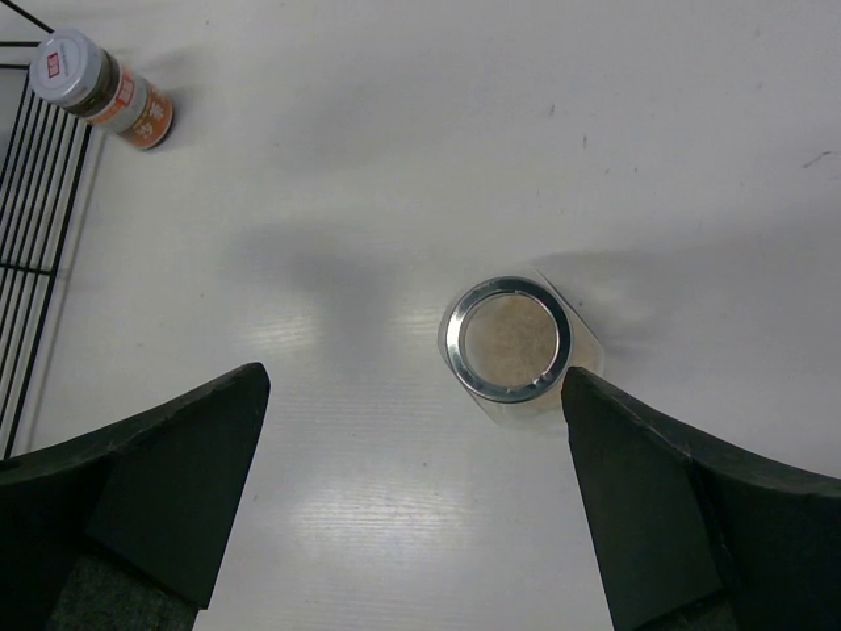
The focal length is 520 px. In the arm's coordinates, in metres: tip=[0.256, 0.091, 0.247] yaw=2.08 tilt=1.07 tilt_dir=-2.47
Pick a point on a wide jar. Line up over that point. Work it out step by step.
Wide jar: at (509, 337)
Spot straight below the gripper: (497, 387)
Error right in the image ≈ 0.007 m
Error up in the image ≈ 0.027 m
Image right, in the arm's axes = (cos(yaw), sin(yaw)) = (cos(2.08), sin(2.08)) = (-0.487, 0.873)
Image up, in the arm's axes = (-sin(yaw), cos(yaw)) = (-0.873, -0.487)
Move = error right × image right + error up × image up = 0.007 × (-0.487, 0.873) + 0.027 × (-0.873, -0.487) = (-0.027, -0.007) m
Target = tip + move = (0.256, 0.091) + (-0.027, -0.007) = (0.229, 0.084) m
Length of the move = √((-0.027)² + (-0.007)²) = 0.028 m
Already lined up (within 0.02 m)? 0.028 ≥ 0.02, so no
